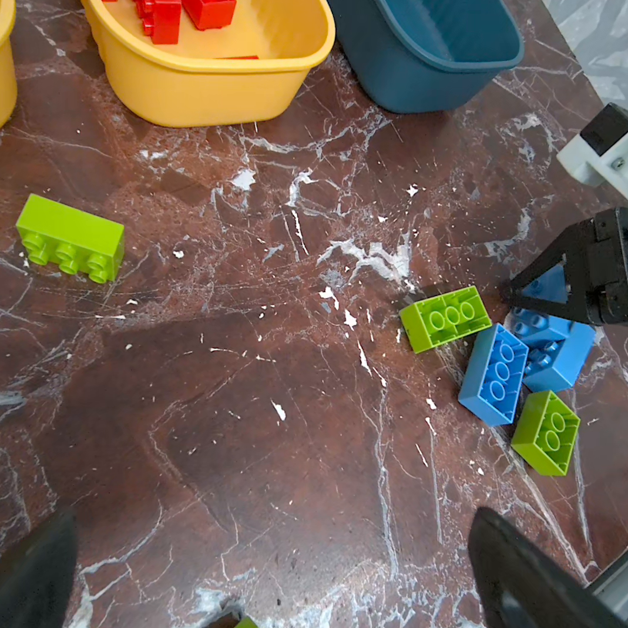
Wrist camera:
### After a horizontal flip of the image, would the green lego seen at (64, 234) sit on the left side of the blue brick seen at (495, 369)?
no

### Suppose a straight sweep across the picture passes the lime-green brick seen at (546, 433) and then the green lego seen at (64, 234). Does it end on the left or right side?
left

